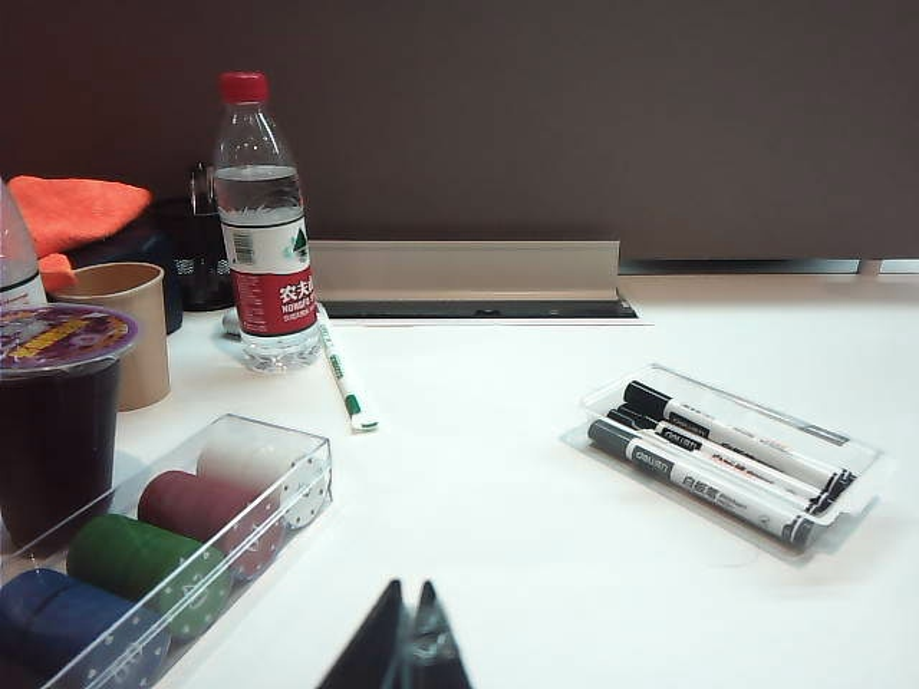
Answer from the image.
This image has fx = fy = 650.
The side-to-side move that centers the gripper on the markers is 154 millimeters right.
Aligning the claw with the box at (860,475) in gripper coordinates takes 223 millimeters right and 160 millimeters down.
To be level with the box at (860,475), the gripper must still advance 221 millimeters.
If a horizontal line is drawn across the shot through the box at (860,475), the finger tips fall below it.
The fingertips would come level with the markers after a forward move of 252 millimeters.
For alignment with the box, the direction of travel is right.
